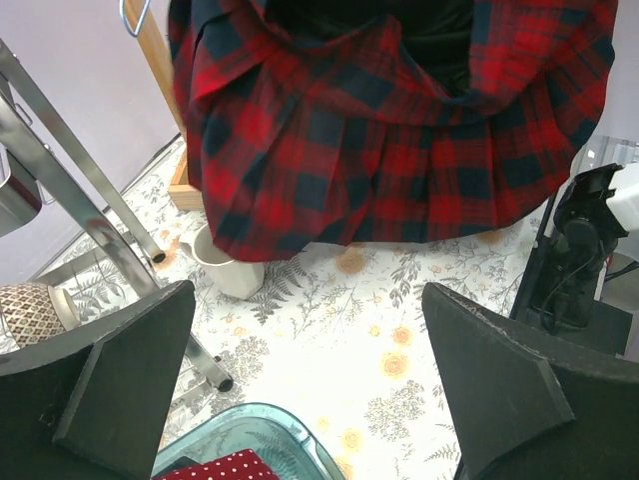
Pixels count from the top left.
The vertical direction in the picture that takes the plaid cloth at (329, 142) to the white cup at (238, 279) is down.
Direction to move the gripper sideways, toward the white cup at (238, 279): left.
